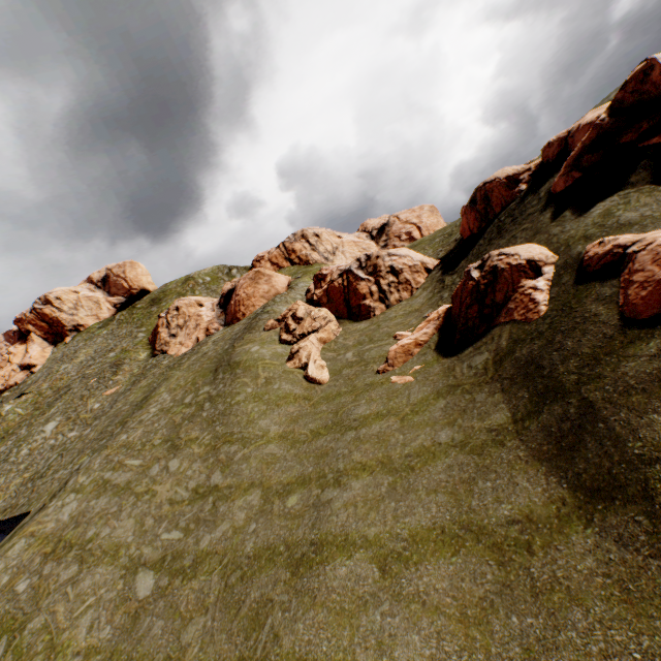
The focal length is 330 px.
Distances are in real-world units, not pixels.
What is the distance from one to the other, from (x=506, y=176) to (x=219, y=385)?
2656cm

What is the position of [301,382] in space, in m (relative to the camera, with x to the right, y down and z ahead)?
(-1.97, 3.50, 22.16)

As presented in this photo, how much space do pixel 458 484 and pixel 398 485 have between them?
2057mm

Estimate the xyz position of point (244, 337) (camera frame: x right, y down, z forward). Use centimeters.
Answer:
(-791, 62, 3030)

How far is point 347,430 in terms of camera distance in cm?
1564

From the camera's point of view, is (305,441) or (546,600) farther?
(305,441)

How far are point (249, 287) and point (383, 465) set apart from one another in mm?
30922

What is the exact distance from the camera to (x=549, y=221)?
1644 cm

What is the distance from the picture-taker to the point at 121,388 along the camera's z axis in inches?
1517

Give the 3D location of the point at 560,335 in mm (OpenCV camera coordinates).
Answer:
(7703, 156, 11078)

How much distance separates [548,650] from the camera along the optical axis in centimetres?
589

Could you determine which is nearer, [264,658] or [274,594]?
[264,658]

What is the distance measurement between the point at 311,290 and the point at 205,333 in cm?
1462

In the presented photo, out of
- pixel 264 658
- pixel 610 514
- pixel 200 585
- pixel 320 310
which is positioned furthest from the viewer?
pixel 320 310

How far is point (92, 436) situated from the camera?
29422 millimetres

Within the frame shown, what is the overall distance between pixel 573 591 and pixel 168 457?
2014cm

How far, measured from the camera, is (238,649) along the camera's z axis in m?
9.03

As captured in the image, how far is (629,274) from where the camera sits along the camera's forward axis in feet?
33.2

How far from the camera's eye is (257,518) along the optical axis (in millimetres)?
13312

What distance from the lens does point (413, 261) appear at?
3039cm

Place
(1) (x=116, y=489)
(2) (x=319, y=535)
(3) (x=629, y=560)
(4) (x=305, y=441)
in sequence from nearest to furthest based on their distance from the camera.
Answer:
(3) (x=629, y=560), (2) (x=319, y=535), (4) (x=305, y=441), (1) (x=116, y=489)

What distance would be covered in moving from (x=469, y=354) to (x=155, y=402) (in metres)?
25.4

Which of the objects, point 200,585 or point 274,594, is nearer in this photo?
point 274,594
